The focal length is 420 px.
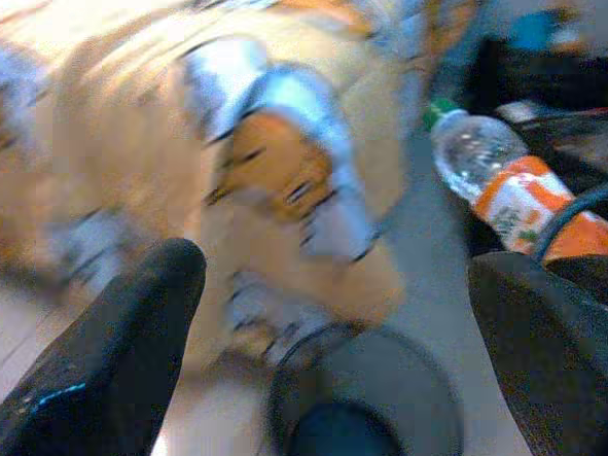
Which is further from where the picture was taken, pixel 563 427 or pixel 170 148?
pixel 170 148

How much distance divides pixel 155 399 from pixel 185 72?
0.419 meters

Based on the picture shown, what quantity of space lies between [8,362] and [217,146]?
67.0 cm

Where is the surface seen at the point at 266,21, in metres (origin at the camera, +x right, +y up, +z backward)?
(-0.041, 0.230, -0.462)

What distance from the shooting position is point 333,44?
18.47 inches

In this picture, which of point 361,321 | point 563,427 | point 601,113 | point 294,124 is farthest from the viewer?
point 601,113

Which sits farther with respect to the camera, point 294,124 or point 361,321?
point 361,321

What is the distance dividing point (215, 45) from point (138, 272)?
409mm

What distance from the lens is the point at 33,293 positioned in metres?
0.881

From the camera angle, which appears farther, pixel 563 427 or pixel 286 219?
pixel 286 219

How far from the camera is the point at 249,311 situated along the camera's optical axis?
0.642 meters

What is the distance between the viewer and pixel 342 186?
1.504 feet

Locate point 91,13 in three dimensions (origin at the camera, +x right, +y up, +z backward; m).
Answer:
(-0.258, 0.259, -0.500)

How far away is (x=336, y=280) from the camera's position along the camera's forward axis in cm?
54.0

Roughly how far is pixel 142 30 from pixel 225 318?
0.397 m

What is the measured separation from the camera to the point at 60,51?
47.3 cm

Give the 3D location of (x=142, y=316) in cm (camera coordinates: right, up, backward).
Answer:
(-2.7, -1.5, -6.9)

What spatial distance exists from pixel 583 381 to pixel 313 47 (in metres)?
0.446

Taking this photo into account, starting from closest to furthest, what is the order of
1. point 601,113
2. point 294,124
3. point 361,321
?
point 294,124
point 361,321
point 601,113

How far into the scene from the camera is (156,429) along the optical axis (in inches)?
3.23

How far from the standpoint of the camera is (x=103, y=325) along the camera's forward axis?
2.57 inches

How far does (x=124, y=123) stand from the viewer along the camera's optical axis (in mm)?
478

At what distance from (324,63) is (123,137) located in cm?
24.7
